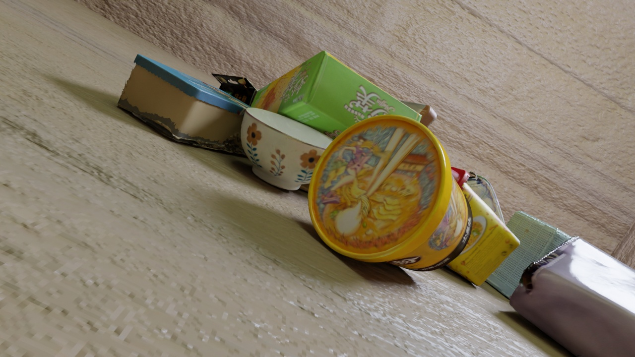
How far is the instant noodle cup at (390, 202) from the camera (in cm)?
39.2
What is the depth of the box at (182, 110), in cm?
49.5
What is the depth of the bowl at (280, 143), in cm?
48.9
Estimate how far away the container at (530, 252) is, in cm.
63.8
